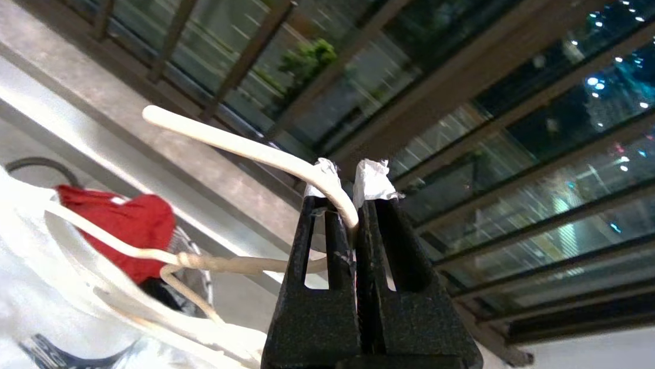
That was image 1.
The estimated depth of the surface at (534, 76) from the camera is 57.4 cm.
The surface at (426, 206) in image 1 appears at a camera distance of 83.0 cm.
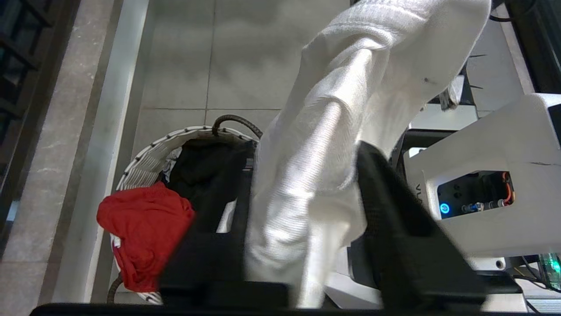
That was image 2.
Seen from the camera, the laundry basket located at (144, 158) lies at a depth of 61.6 cm.
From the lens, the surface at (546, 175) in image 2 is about 25.0 cm away.
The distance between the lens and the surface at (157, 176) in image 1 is 87.1 cm.
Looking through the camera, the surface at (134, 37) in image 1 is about 74.4 cm away.
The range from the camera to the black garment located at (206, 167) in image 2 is 61.0 cm.
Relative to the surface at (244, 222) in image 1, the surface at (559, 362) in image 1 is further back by 16.1 cm.
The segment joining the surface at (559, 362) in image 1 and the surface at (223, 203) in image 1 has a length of 96.9 cm.
